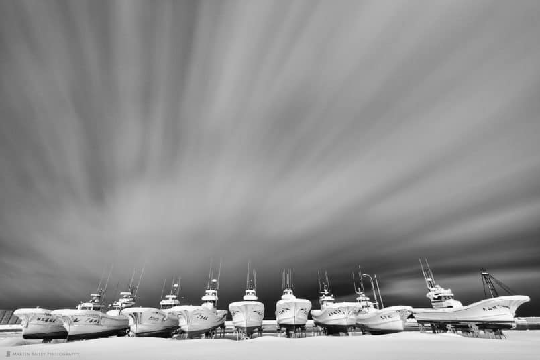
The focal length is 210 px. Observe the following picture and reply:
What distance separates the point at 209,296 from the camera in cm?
5553

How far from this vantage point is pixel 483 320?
119 feet

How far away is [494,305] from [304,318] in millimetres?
31947

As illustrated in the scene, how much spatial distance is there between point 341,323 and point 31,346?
45721 millimetres

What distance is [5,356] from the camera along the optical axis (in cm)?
1700

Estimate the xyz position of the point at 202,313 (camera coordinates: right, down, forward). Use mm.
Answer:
(-12342, 24560, 39312)

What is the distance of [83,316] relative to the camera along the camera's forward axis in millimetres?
38281

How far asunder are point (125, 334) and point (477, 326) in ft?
258

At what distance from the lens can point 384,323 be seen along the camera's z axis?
42.8 meters

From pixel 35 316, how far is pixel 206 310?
31.7m

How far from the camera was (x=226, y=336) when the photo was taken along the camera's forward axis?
54.7m

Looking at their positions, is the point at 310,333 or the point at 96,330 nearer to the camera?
the point at 96,330

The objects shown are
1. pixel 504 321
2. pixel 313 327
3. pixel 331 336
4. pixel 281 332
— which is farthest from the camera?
pixel 313 327

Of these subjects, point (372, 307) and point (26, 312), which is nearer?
point (26, 312)

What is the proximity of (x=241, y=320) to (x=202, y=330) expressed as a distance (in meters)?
7.61

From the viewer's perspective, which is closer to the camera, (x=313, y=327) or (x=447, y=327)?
(x=447, y=327)

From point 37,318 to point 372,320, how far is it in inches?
2578

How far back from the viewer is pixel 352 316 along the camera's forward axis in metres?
43.1

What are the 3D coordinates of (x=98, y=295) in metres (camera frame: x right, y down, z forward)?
(-40.93, 27.61, 51.12)

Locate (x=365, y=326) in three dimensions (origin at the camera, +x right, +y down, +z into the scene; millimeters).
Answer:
(21537, 33064, 48312)

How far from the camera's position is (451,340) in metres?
21.4

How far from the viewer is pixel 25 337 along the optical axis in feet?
130

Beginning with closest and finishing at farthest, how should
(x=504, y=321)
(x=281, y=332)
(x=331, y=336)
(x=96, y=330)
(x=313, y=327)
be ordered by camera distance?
(x=331, y=336) → (x=504, y=321) → (x=96, y=330) → (x=281, y=332) → (x=313, y=327)
